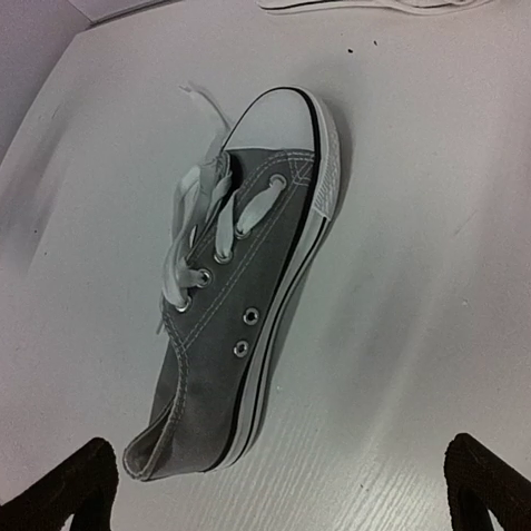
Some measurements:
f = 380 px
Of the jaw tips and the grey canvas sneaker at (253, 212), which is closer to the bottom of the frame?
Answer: The jaw tips.
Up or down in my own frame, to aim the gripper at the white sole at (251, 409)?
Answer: Down.
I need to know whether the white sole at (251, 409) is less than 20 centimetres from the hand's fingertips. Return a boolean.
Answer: true
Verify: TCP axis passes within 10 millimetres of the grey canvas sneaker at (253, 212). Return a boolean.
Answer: false
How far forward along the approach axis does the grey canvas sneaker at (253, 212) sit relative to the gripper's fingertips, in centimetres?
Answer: Approximately 13.7 centimetres.
